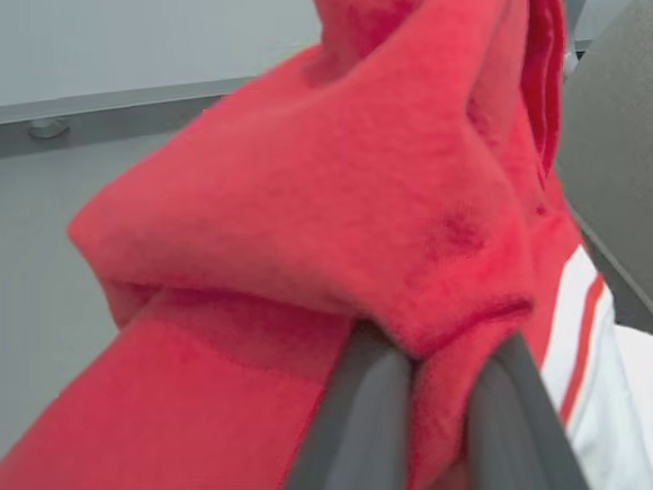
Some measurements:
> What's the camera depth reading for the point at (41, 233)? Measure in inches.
Approx. 22.2 inches
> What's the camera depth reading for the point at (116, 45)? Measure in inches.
Approx. 21.2 inches
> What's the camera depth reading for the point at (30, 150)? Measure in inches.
Approx. 24.7 inches
